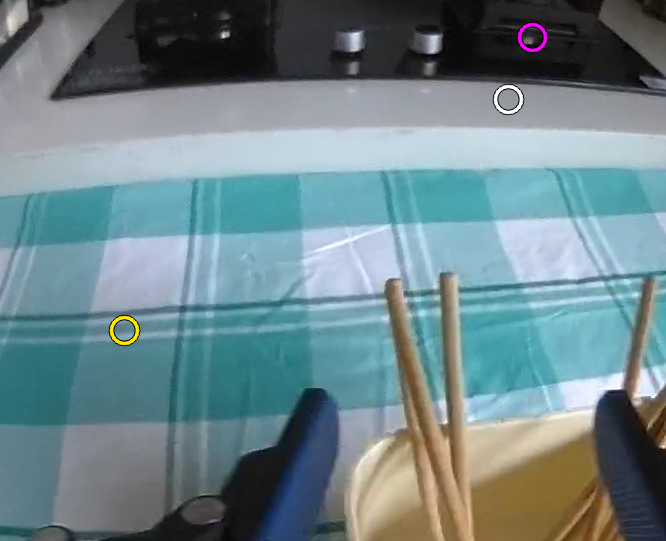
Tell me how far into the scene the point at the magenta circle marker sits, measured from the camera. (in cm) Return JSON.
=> {"result_cm": 66}
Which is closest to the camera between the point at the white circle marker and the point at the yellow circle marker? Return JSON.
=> {"result": "point at the yellow circle marker"}
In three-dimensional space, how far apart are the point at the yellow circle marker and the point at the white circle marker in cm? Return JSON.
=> {"result_cm": 43}
